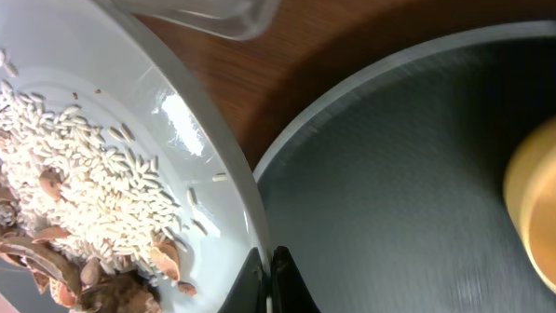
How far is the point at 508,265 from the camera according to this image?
213mm

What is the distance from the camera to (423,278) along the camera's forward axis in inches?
8.95

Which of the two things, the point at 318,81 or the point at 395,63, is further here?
the point at 318,81

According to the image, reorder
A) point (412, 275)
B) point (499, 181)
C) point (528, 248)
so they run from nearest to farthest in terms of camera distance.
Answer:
point (528, 248)
point (499, 181)
point (412, 275)

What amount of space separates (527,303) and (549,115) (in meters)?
0.136

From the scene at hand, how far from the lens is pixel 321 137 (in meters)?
0.214

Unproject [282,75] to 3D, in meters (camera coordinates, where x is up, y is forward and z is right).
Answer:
(0.056, 0.210, 0.003)

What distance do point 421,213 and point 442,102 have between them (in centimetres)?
7.8

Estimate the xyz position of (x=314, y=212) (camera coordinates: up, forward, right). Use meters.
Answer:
(-0.043, 0.232, 0.028)

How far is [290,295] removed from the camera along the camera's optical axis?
0.064 meters

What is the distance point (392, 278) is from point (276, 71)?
0.179 metres

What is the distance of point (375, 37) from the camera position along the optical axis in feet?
0.632

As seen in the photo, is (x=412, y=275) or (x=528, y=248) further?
(x=412, y=275)

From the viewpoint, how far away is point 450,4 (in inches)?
7.08

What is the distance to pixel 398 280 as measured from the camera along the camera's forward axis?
0.763 ft

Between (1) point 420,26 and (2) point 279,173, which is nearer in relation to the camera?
(1) point 420,26

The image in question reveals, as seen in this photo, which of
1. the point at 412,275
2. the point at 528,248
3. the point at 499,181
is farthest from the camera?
the point at 412,275

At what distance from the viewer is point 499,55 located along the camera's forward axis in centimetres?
17.8

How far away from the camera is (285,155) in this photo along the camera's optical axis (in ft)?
0.725

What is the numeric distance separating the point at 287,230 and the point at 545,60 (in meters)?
0.197

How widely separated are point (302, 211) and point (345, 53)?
11.8 centimetres

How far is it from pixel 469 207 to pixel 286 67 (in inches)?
6.23

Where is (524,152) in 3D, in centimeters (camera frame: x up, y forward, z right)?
(0.2, 18.0, 14.6)
